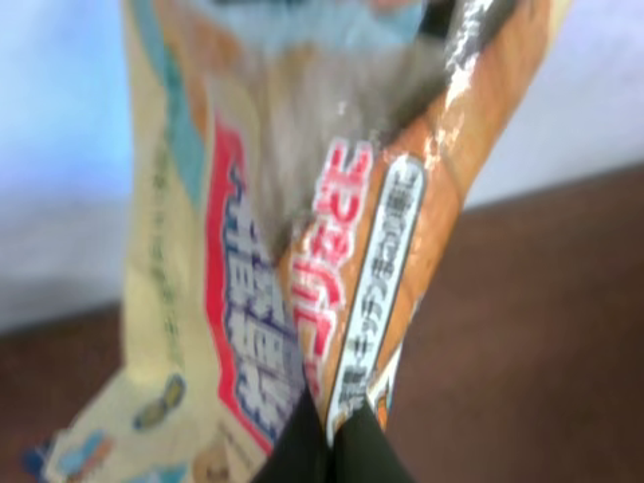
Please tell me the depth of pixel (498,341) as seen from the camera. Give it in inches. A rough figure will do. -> Roughly 14 in.
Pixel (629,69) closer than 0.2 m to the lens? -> No
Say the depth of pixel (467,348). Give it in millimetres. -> That's 343 mm.
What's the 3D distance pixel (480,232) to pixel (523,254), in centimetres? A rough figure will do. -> About 4 cm, straight-line.
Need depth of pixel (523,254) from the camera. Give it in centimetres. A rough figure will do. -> It's about 39 cm away.
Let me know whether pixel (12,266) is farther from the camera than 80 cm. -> No
